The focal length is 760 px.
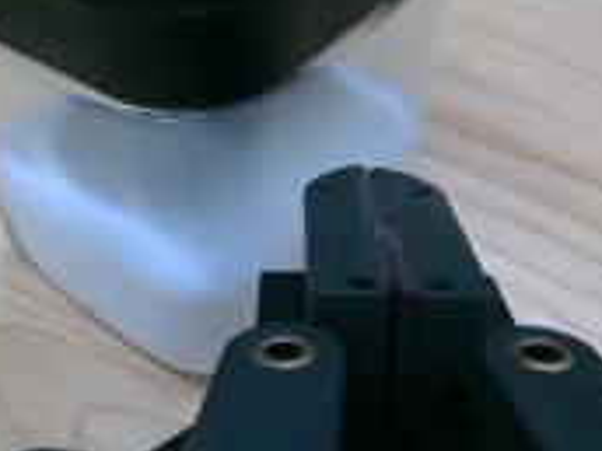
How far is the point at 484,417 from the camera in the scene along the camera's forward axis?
71mm

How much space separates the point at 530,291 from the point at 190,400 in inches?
2.84

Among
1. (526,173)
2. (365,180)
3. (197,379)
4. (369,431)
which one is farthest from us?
(526,173)

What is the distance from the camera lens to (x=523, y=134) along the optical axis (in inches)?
7.52

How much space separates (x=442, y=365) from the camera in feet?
0.257

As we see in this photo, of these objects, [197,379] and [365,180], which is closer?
[365,180]

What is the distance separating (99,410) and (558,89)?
14.3cm

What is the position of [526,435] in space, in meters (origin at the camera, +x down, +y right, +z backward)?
(0.017, 0.018, -0.062)

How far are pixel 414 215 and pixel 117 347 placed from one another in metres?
0.077

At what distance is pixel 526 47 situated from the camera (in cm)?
21.7

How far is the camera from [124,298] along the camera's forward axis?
0.128 m

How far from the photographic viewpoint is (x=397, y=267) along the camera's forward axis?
0.273 feet

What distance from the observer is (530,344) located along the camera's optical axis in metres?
0.074

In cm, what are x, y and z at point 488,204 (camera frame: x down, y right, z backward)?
(-0.5, 4.3, -17.5)

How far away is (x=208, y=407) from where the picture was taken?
65 millimetres

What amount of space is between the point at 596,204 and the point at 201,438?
5.45 inches

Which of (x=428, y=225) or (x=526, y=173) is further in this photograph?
(x=526, y=173)
